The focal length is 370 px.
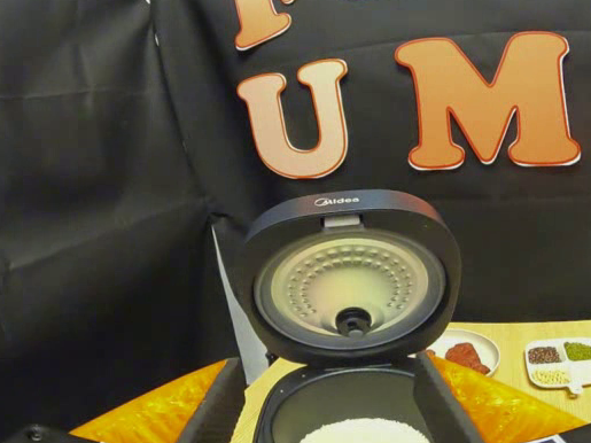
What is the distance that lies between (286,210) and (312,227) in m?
0.03

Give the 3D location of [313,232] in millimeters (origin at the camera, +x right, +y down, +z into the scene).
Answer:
(16, 11, 327)

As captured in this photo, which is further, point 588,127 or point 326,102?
point 326,102

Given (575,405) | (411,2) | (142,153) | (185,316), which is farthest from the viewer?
(185,316)

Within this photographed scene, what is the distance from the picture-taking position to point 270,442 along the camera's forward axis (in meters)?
0.32

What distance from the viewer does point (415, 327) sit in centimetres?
39.8

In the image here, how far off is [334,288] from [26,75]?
827 millimetres

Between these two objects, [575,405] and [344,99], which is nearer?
[575,405]

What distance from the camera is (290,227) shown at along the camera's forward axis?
0.33 metres

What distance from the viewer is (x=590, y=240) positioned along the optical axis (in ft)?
1.91

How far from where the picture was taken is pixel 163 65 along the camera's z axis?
1042mm

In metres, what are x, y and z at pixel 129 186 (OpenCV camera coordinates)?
(-0.439, -0.101, 0.895)

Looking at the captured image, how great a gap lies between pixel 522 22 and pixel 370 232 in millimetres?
640

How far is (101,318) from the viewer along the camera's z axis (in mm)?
775

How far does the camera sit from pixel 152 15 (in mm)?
1007

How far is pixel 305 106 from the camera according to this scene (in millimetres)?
872

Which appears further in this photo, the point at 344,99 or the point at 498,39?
the point at 344,99

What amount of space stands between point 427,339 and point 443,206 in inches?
17.37

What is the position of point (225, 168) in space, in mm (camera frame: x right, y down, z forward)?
(-219, -187, 1117)

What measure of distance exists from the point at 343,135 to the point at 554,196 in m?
0.50

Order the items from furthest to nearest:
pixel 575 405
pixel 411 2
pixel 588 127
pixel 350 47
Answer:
pixel 350 47
pixel 411 2
pixel 588 127
pixel 575 405

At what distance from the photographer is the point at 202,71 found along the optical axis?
1.03 m

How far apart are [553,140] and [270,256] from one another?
2.022 feet
